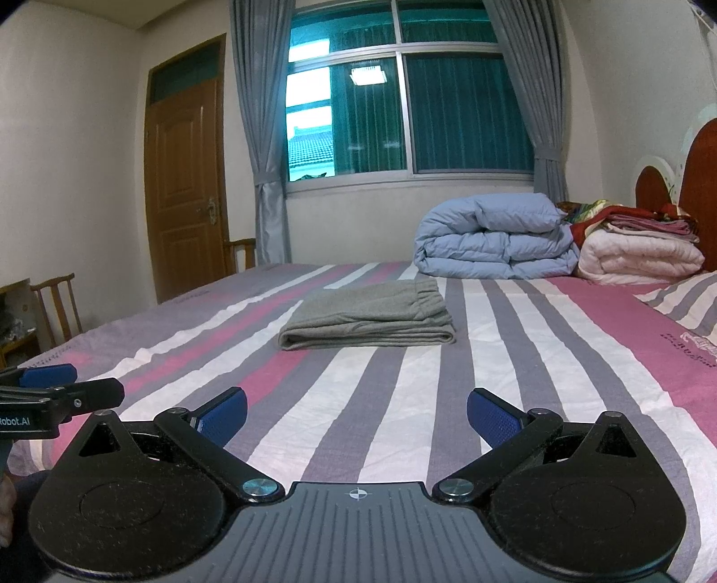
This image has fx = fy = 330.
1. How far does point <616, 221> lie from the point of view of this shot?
76.1 cm
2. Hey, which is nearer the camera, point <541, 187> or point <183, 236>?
point <541, 187>
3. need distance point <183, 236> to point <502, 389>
223.1 cm
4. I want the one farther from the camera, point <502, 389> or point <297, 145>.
point <297, 145>
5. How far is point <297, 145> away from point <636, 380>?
207.6 cm
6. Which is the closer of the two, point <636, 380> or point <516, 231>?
point <636, 380>
